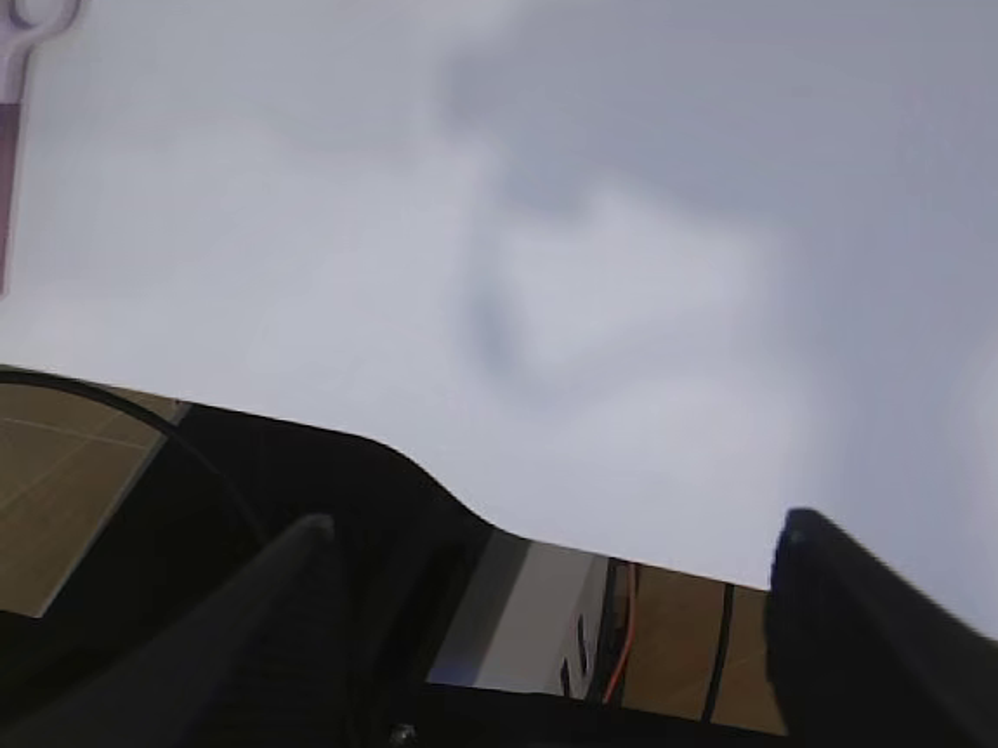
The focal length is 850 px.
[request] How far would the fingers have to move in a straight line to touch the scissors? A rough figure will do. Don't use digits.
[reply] twenty-five centimetres
